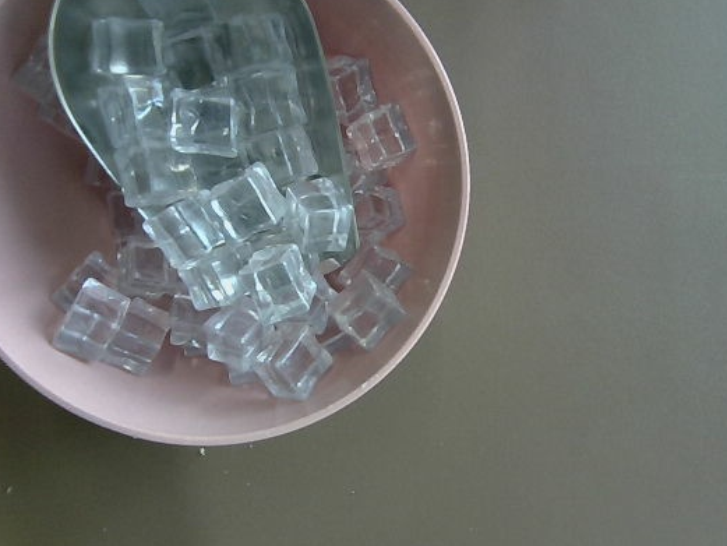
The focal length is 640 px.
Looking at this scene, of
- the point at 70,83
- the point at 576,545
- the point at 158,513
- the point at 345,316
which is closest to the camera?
the point at 70,83

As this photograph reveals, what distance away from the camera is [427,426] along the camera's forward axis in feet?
1.163

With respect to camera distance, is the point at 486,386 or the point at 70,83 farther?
the point at 486,386

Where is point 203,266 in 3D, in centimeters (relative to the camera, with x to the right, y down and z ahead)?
(-6.3, -0.3, 25.5)

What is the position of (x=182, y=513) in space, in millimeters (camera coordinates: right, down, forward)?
(-96, 127, 342)

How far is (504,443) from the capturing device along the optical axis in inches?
14.17

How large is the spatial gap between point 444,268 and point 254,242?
75 millimetres

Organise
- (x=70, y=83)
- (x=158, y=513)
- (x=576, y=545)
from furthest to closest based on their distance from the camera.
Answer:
(x=576, y=545)
(x=158, y=513)
(x=70, y=83)

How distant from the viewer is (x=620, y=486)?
36.9 centimetres

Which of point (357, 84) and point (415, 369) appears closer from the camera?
point (357, 84)

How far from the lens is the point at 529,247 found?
14.01 inches

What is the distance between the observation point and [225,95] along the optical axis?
0.242 metres

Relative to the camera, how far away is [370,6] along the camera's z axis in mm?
254

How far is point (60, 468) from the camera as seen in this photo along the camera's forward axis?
0.334 meters

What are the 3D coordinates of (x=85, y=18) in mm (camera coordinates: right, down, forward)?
(-101, -92, 234)

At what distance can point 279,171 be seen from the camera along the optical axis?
0.252m

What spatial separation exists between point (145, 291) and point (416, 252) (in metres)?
0.121

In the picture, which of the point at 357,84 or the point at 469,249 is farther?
the point at 469,249

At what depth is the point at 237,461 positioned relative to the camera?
344mm

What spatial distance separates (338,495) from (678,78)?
299 millimetres

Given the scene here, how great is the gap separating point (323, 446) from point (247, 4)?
22.2cm

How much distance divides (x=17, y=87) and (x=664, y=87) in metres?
0.326

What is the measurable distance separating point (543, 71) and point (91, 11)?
0.230 meters
